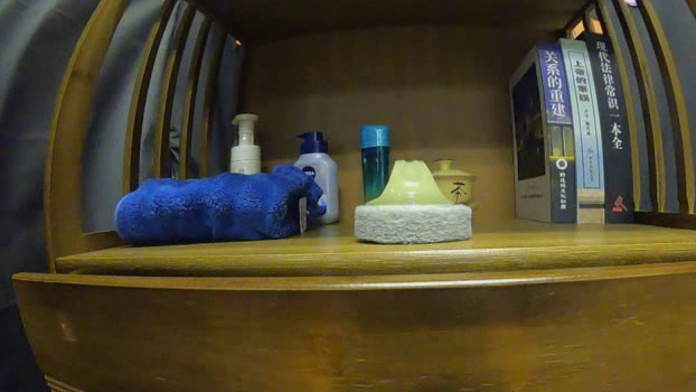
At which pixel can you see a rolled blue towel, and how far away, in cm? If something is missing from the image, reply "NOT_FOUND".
<217, 206>, 30 centimetres
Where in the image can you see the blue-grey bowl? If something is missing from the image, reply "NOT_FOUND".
NOT_FOUND
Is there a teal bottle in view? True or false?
true
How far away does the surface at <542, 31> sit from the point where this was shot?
53 centimetres
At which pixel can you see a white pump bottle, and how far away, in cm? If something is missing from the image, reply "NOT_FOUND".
<244, 146>, 56 centimetres
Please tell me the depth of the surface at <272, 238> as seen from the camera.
30 centimetres
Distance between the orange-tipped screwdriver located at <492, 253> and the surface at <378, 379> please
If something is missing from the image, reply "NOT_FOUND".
NOT_FOUND
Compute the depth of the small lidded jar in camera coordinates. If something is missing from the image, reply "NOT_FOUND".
47 centimetres
